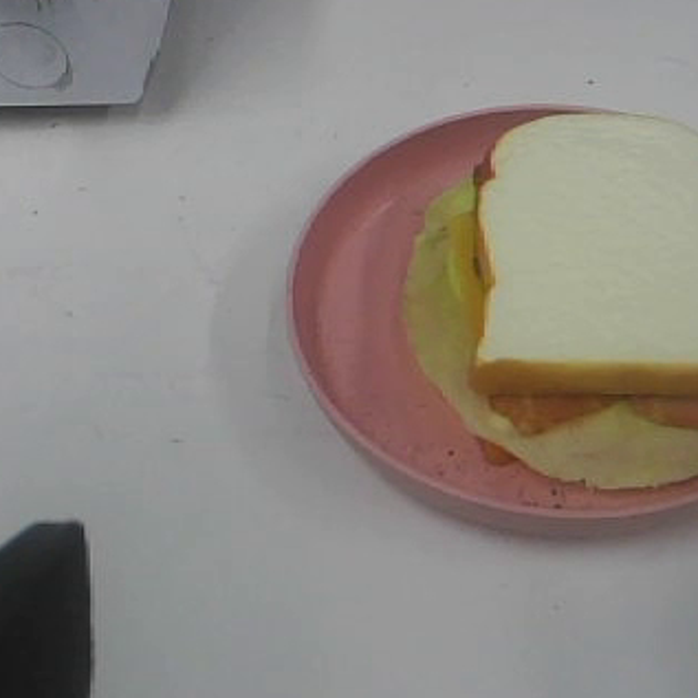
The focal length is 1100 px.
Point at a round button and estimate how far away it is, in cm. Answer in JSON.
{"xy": [27, 56], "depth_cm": 49.7}
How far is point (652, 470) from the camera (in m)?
0.388
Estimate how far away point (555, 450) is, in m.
0.389
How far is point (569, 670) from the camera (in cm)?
36.2
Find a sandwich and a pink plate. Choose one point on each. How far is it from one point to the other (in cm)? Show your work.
Sandwich: at (600, 322), depth ≈ 38.5 cm
Pink plate: at (366, 377), depth ≈ 43.2 cm
Difference across the image ≈ 8.7 cm
Depth difference = 43.2 - 38.5 = 4.7 cm
Total distance = √(difference across the image² + depth difference²) = √(8.7² + 4.7²) = 9.9 cm
